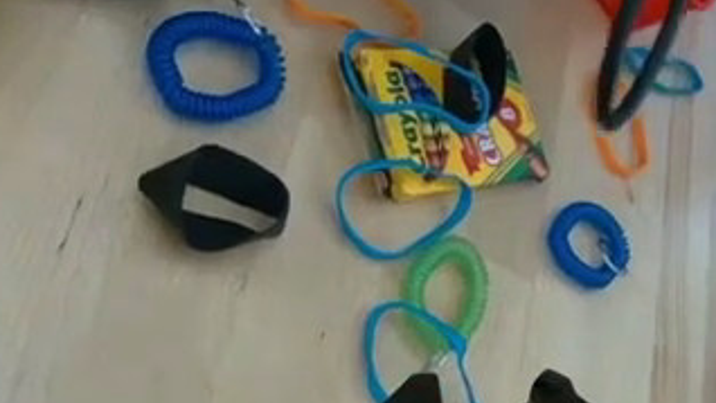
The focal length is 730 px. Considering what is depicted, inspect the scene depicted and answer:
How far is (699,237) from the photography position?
44.3 cm

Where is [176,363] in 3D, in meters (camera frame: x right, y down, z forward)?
(-0.063, 0.057, 0.254)

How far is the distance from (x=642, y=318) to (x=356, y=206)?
18.7 cm

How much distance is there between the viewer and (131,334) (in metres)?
0.250

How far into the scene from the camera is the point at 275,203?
0.282m

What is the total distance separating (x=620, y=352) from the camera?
373mm

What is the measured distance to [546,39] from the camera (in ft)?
1.379

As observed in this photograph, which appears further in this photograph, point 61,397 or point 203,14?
point 203,14

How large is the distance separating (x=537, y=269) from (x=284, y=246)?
13.7 centimetres

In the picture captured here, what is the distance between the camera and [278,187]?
0.280 m

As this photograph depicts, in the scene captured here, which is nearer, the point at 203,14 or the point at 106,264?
the point at 106,264

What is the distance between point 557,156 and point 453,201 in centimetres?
8.4

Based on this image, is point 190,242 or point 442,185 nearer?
point 190,242

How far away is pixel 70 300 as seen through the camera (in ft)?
0.801

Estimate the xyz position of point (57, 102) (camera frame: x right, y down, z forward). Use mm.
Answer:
(-104, -34, 264)

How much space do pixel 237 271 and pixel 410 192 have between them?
88 mm

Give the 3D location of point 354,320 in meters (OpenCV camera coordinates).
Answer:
(-0.001, 0.049, 0.296)

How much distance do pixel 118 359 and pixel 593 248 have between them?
0.828ft

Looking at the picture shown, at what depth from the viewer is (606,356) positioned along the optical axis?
367 millimetres

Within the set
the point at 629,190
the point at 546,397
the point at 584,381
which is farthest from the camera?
the point at 629,190

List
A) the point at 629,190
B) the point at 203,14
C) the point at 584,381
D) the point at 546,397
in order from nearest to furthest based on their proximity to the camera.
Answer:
the point at 546,397 → the point at 203,14 → the point at 584,381 → the point at 629,190

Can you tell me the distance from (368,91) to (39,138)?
136 mm

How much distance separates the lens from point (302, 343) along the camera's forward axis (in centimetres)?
28.1
